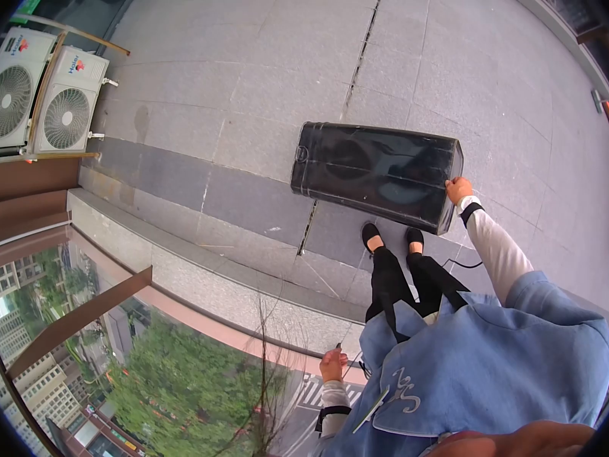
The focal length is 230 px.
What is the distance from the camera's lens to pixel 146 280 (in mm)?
1090

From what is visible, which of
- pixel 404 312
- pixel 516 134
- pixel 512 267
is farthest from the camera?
pixel 516 134

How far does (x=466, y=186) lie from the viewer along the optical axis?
1.469 ft

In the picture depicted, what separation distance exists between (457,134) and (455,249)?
595mm

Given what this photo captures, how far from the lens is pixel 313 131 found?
810mm

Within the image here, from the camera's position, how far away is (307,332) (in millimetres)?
1074

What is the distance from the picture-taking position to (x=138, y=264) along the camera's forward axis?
1.115m

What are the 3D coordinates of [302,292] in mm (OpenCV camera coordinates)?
(-11, 310, 1106)

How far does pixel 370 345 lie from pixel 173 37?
1.979m

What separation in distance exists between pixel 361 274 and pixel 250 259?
59.5cm

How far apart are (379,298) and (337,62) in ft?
3.567

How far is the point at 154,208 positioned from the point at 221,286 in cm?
71.6

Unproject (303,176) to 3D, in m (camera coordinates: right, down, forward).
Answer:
(-0.003, -0.191, 0.844)

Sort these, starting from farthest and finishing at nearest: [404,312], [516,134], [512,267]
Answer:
[516,134] → [404,312] → [512,267]

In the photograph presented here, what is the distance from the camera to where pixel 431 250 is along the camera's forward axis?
1.022 m

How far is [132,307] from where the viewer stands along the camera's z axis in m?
8.764

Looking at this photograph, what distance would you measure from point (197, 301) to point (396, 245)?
1057 millimetres

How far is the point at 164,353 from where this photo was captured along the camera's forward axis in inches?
271.09

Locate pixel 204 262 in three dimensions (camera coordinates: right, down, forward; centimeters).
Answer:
(-52.7, 18.4, 115.1)

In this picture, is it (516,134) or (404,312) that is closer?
(404,312)

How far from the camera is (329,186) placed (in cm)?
79.0

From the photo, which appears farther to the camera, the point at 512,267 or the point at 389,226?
the point at 389,226
